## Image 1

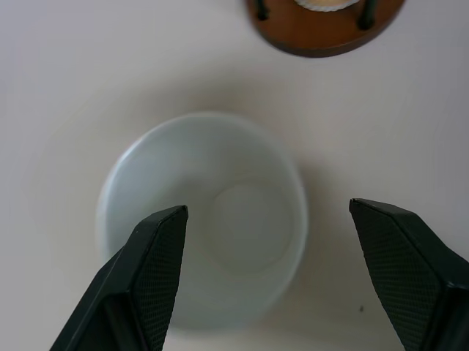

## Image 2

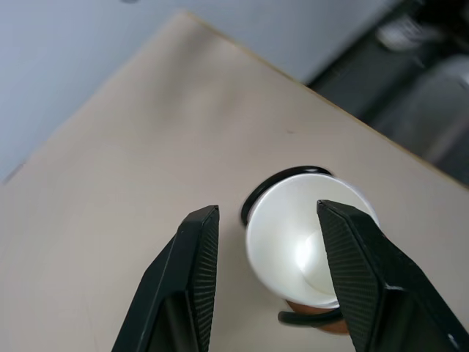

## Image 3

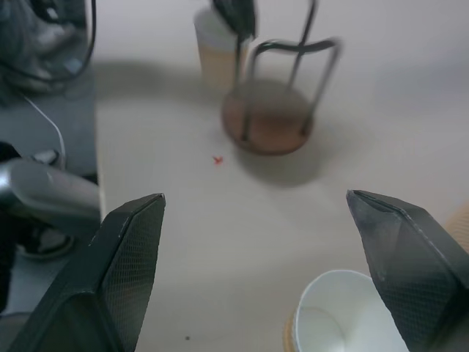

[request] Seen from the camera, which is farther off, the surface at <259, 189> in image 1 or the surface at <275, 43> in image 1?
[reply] the surface at <275, 43> in image 1
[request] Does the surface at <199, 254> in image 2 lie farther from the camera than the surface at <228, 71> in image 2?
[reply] no
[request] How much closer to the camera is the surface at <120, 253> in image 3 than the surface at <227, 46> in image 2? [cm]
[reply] 35.5 cm
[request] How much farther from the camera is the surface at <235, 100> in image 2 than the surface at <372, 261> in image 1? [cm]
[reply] 29.1 cm
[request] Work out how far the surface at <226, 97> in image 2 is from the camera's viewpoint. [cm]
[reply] 38.7 cm
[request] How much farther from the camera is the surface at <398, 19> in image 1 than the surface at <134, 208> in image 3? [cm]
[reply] 9.4 cm
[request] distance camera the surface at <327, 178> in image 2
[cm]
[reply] 19.1 cm
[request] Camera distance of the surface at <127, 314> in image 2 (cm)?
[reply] 6.2 cm
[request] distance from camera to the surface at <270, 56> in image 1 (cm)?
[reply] 19.0 cm
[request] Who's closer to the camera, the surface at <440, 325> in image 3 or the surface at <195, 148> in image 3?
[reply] the surface at <440, 325> in image 3
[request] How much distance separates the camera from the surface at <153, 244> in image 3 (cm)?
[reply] 8.8 cm
